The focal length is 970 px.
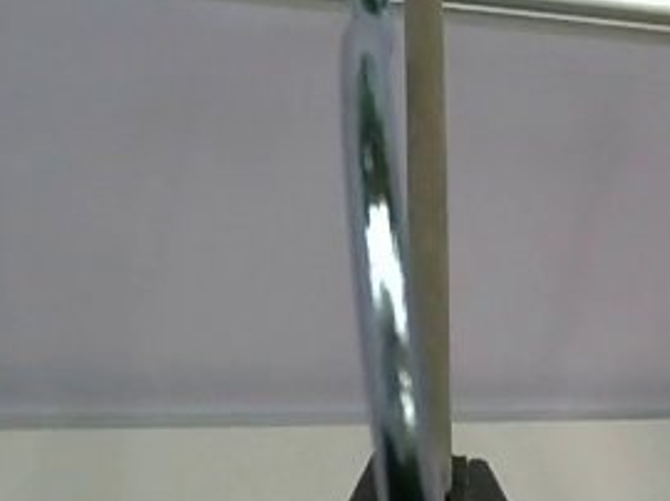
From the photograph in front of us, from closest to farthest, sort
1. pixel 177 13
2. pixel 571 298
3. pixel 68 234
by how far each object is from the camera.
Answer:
pixel 177 13 < pixel 68 234 < pixel 571 298

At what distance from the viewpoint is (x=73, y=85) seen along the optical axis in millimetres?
638

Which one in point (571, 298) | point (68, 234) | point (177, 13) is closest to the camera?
point (177, 13)

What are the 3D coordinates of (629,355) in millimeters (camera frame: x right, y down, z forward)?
(258, 92, 824)

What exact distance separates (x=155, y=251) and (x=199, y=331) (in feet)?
0.266

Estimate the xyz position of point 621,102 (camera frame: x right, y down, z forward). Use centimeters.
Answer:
(20.2, -10.4, 67.7)

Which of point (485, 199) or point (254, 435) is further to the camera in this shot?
point (254, 435)

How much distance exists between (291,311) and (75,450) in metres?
0.197

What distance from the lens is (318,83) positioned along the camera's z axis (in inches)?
25.60

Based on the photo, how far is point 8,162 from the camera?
666 millimetres

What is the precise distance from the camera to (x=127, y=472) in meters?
0.746

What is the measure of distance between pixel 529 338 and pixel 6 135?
16.69 inches

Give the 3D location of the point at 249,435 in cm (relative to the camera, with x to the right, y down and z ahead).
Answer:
(-6.9, 15.1, 78.8)

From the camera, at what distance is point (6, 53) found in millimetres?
623

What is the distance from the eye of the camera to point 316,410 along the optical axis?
32.08 inches

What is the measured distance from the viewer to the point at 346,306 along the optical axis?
2.496ft

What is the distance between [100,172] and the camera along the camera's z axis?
0.676m

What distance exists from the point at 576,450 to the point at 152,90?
449 mm

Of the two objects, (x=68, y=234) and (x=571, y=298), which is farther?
(x=571, y=298)

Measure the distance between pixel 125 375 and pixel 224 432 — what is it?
9.0 cm

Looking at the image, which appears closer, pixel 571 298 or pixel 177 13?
pixel 177 13

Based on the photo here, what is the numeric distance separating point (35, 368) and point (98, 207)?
160mm

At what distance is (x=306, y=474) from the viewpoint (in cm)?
75.7
